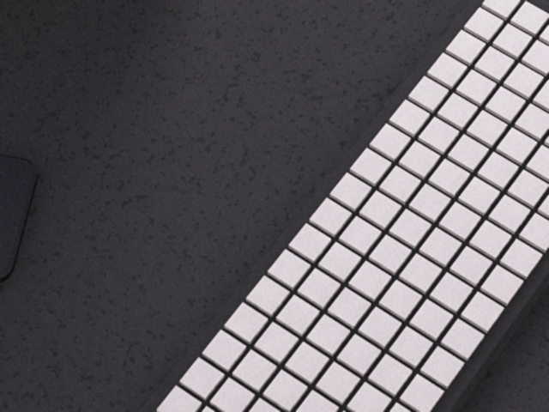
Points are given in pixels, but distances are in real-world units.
point-to-point distance point x=373, y=372–point x=146, y=74 = 9 in
camera range to point x=342, y=15 = 40 in
camera-to-point x=373, y=372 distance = 35 in
point x=146, y=74 depth (from camera) = 39 in
point x=366, y=97 z distance from camera = 39 in
point x=419, y=365 z-depth = 35 in
range point x=463, y=361 to point x=419, y=365 = 1 in
